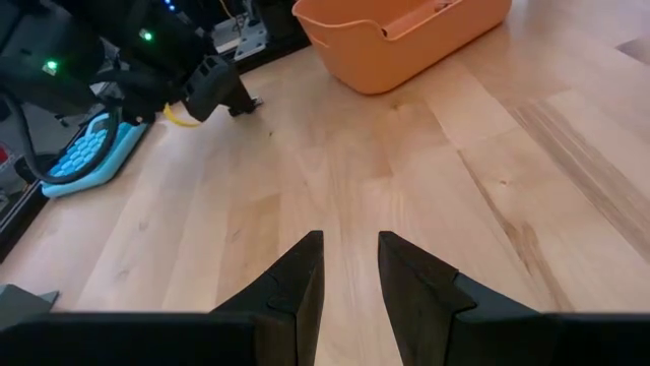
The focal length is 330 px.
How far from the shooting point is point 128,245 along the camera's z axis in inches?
11.86

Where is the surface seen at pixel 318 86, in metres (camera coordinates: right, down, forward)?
(-0.011, -0.113, 0.376)

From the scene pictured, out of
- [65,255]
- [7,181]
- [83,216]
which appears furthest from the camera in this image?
[7,181]

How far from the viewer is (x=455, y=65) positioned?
12.04 inches

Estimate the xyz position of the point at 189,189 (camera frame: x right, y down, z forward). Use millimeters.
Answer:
(-138, 3, 328)

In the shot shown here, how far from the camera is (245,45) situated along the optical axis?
0.502 m

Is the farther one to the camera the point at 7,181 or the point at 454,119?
the point at 7,181

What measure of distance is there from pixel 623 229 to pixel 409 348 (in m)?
0.149

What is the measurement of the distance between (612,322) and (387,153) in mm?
229

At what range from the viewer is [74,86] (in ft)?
0.790

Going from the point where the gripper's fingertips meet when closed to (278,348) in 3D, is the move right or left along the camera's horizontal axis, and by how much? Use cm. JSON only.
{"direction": "left", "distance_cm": 1.6}

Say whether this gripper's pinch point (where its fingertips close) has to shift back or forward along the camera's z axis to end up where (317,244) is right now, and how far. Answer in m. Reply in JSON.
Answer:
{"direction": "back", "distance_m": 0.018}

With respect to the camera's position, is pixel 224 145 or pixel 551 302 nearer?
pixel 551 302

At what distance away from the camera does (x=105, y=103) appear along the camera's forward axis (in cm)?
29.2

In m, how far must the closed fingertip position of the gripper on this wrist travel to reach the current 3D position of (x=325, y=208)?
0.134

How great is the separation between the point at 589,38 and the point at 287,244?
291mm

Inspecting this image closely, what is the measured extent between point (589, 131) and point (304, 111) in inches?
9.56

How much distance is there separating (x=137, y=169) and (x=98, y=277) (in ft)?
0.508

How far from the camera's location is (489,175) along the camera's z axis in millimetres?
211

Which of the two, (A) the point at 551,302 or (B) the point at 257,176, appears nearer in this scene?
(A) the point at 551,302

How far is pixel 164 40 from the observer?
0.937 feet

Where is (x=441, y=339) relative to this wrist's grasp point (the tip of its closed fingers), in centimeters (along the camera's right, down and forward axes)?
(1.2, 1.1, -4.5)

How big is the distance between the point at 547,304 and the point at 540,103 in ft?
0.501

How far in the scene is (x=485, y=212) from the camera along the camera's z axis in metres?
0.194

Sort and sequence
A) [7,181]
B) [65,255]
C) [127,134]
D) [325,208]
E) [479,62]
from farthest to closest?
[7,181], [127,134], [65,255], [479,62], [325,208]

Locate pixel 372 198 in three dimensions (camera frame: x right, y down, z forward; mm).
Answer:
(31, 9, 233)

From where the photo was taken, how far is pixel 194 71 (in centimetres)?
29.8
